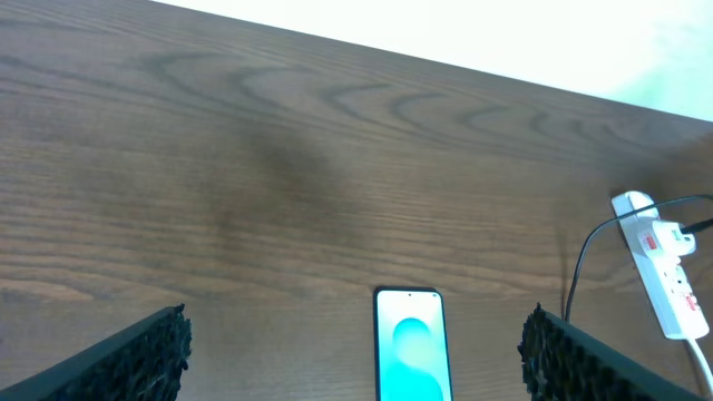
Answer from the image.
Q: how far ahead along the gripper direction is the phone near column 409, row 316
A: About 0.207 m.
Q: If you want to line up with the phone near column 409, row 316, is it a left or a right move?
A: Right.
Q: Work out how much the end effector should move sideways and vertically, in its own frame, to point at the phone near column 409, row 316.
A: 0.051 m to the right, then 0.195 m down.
